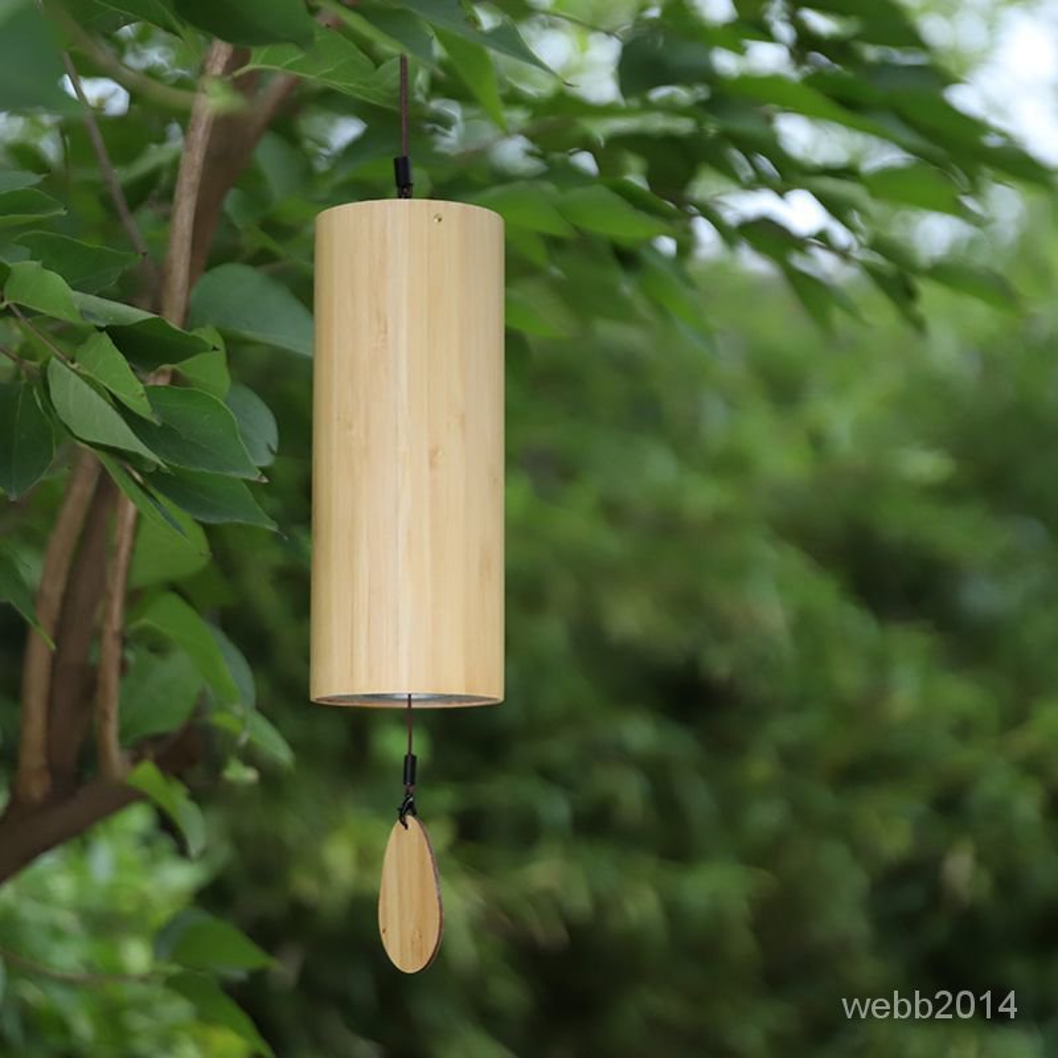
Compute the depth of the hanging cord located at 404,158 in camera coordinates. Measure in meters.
0.833 meters
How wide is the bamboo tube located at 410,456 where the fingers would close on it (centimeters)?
6.0 centimeters
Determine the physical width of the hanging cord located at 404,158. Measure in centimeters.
0.2 centimeters
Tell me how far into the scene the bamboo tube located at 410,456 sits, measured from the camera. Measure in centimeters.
79.6 centimeters
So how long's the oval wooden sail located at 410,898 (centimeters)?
5.1 centimeters
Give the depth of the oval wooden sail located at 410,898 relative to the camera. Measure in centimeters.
81.9 centimeters
